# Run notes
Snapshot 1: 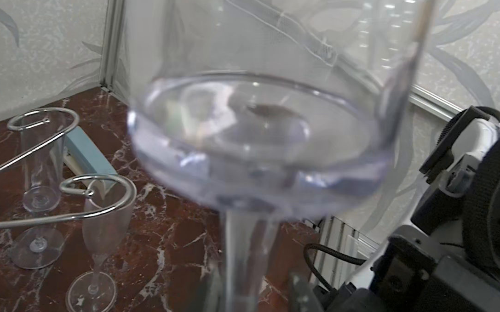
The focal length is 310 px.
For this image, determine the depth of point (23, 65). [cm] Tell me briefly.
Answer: Depth: 68.0 cm.
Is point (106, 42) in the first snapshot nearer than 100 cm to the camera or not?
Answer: yes
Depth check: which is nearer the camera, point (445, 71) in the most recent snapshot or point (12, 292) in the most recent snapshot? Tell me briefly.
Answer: Closer: point (12, 292) in the most recent snapshot
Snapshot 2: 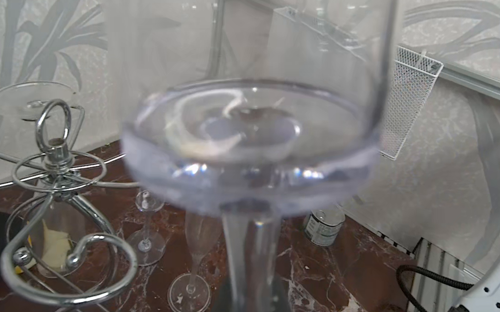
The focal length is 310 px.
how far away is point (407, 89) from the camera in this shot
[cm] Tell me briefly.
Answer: Close to 60.3 cm.
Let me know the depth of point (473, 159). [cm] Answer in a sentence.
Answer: I'd say 63.6 cm.
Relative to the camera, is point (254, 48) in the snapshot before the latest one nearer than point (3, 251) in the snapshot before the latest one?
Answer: yes
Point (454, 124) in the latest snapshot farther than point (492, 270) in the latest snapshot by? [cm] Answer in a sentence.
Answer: My estimate is 20.9 cm.
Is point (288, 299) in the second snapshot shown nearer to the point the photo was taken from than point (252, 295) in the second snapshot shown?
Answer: no
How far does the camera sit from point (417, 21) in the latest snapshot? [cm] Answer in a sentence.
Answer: Point (417, 21) in the latest snapshot sits about 59.7 cm away.
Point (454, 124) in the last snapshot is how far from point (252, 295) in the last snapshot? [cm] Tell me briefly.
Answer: Approximately 69.5 cm.
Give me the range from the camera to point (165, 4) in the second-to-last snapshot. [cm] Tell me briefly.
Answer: Close to 10.3 cm.
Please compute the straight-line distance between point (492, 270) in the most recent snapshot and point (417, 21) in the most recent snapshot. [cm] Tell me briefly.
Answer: approx 43.2 cm
